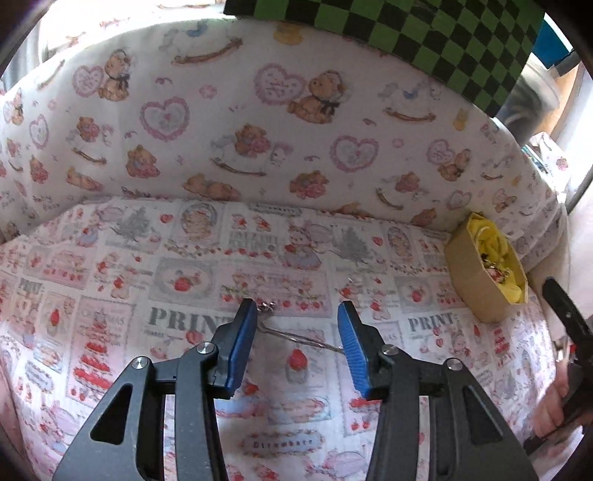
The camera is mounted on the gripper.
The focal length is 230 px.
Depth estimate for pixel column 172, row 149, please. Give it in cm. The depth is 13 cm.
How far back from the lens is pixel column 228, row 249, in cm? 15 cm.
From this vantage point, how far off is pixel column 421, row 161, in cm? That's 15 cm.
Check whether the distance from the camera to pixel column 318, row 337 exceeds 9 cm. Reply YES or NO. YES
